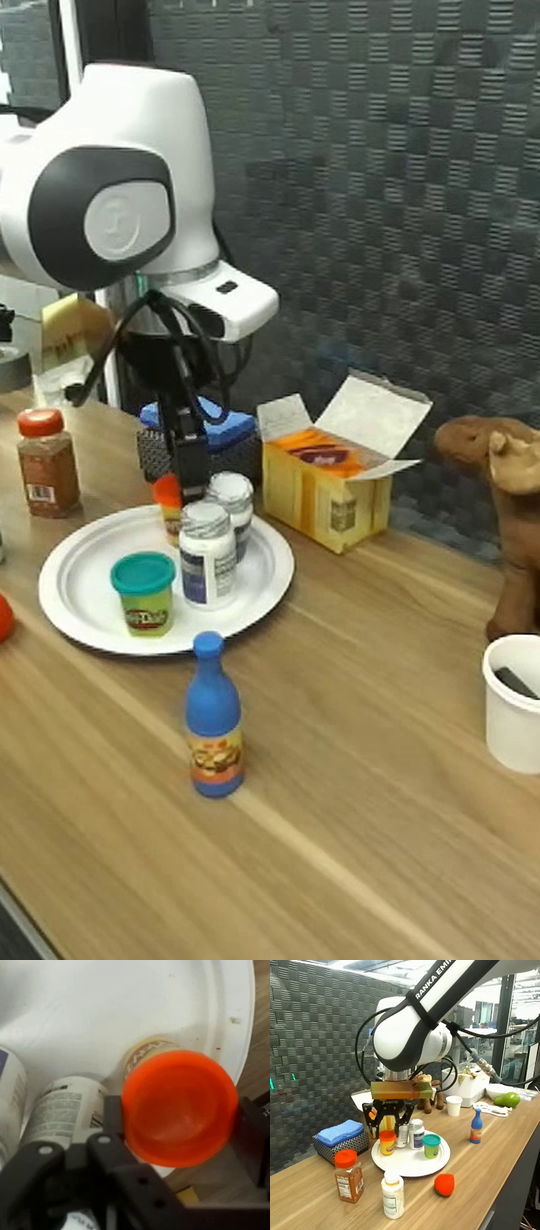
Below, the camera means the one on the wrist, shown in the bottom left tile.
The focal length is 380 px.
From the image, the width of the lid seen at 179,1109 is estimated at 4.8 cm.
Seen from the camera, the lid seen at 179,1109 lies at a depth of 16.0 cm.
